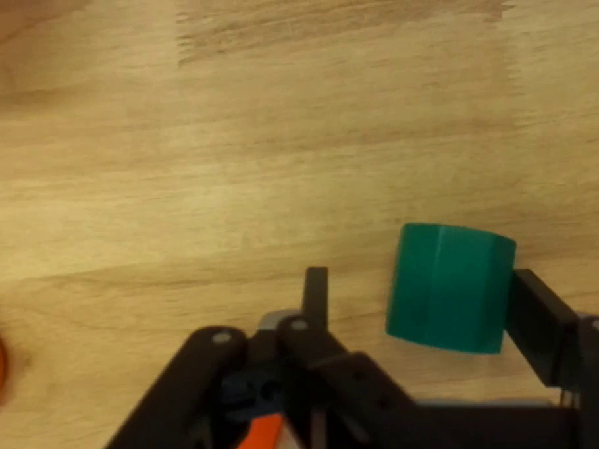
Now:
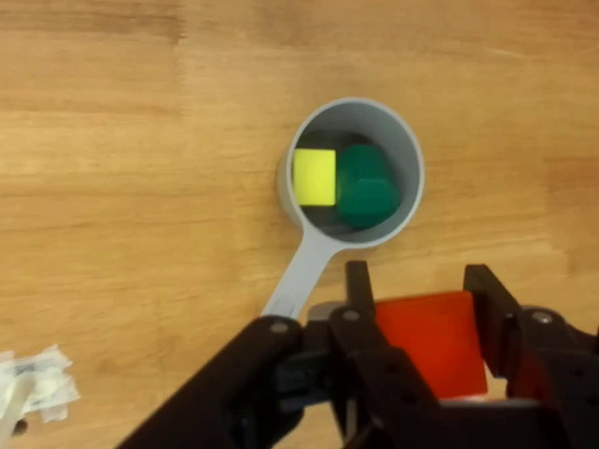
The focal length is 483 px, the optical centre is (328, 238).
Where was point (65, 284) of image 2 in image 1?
hidden
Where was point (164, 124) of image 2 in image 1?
[489, 145]
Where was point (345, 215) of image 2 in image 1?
out of view
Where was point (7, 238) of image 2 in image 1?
hidden
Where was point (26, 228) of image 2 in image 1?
hidden
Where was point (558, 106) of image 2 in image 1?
out of view
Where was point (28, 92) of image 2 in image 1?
[299, 125]
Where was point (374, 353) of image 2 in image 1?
on the gripper
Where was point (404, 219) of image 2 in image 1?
out of view
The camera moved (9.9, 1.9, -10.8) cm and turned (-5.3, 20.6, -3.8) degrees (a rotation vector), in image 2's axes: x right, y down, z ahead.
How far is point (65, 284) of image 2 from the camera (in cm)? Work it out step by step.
Match in image 1: hidden, so can't triangulate
Depth ≈ 28.7 cm
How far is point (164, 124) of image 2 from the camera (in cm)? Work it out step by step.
Match in image 1: (489, 145)
Lens distortion: small
Corrected for the turn = (489, 145) rotated by (5.3, -20.6, 3.8) degrees = (318, 109)
Disparity in x = 318 - 164 = 154 px
Pixels from centre = 318 - 328 = -10 px
Depth = (focal length * move right - pixels from centre * move ahead) / disparity = (483 * 9.9 - (-10) * (-10.8)) / 154 = (4781.7 - 108) / 154 = 4673.7 / 154 = 30.3 cm
